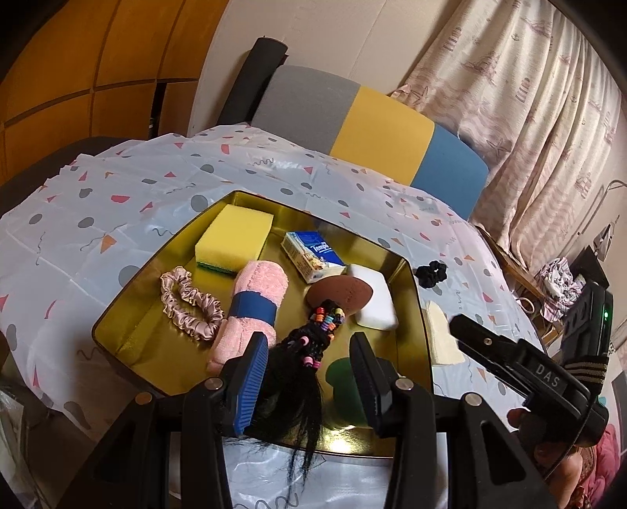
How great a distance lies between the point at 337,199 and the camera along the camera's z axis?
575 millimetres

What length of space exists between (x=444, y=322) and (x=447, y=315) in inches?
2.56

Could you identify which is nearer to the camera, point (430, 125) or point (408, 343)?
point (408, 343)

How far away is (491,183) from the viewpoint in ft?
3.26

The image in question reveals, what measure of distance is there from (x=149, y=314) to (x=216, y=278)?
0.09m

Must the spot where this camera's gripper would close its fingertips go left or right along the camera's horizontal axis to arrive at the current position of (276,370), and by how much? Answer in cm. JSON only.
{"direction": "left", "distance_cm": 2.3}

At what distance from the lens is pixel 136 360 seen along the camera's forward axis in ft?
0.52

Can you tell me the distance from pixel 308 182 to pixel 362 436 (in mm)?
558

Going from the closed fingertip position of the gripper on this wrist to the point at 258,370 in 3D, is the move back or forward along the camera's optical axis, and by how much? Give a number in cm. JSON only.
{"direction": "back", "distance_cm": 3.5}

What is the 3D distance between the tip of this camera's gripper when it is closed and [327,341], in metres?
0.08

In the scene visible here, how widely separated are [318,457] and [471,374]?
11.34 inches

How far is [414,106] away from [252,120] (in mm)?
790

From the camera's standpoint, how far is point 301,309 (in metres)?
0.27

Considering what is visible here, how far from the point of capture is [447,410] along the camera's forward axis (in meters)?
0.06

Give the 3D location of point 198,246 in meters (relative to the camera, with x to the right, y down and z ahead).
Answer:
(-0.121, -0.031, 0.246)

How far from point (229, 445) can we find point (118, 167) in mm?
512

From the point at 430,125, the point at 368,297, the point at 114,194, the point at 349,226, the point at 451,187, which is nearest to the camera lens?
the point at 368,297

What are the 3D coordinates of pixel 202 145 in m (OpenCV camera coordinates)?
(-0.262, -0.319, 0.499)

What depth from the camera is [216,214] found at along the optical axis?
28.7 cm

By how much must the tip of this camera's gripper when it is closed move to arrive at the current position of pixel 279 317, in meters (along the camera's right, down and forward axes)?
(-0.030, 0.011, 0.119)

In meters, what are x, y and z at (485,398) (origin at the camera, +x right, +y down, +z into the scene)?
(0.282, 0.199, 0.267)

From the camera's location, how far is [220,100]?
1.05 m

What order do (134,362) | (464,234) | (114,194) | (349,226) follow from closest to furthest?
(134,362) < (114,194) < (349,226) < (464,234)

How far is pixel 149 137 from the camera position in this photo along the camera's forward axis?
859 millimetres

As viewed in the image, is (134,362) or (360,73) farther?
(360,73)

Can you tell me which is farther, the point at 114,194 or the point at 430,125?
the point at 430,125

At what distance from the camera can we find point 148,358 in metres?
0.17
